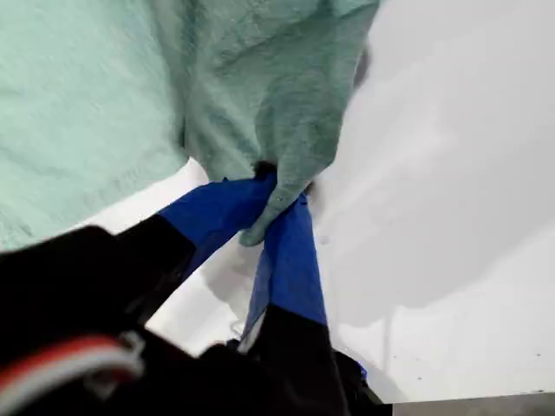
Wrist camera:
* **the spot at column 395, row 16 depth estimate:** 0.15 m.
